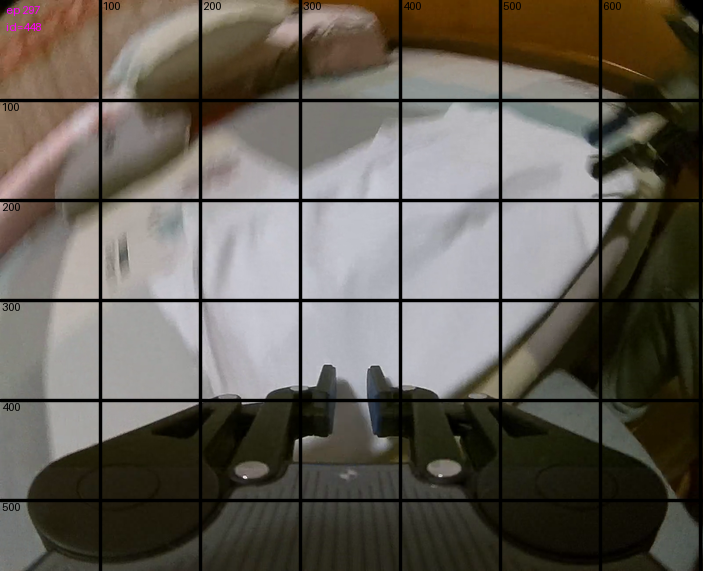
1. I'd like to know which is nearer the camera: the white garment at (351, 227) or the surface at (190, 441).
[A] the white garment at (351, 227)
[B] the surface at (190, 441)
[B] the surface at (190, 441)
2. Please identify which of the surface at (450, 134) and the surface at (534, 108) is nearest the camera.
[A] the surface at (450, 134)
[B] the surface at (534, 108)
[A] the surface at (450, 134)
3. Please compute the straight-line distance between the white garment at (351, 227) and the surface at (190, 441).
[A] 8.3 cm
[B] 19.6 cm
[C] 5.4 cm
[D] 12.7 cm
[B] 19.6 cm
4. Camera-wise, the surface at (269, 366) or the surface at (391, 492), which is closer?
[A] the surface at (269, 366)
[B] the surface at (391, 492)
[B] the surface at (391, 492)
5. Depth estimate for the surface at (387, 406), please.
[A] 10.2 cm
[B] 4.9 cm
[A] 10.2 cm
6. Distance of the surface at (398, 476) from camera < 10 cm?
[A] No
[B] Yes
[B] Yes
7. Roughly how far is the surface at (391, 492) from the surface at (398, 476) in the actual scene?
0.5 cm
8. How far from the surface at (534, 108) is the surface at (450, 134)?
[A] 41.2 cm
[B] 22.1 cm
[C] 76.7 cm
[B] 22.1 cm
